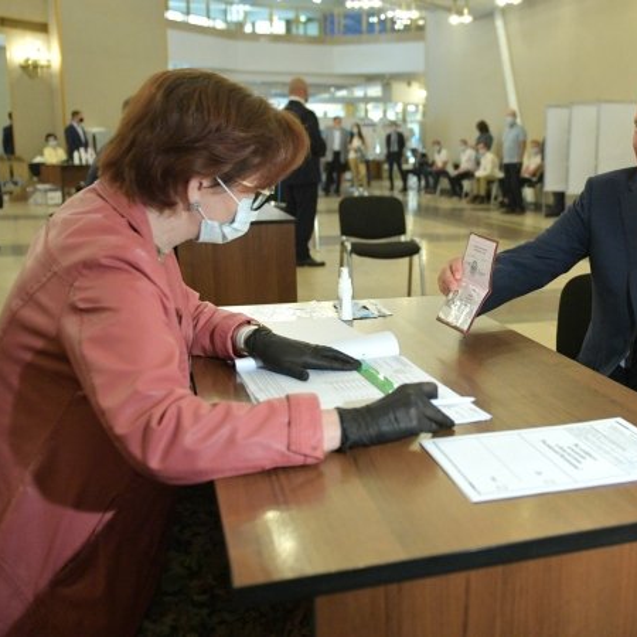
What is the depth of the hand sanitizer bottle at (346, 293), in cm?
222.1
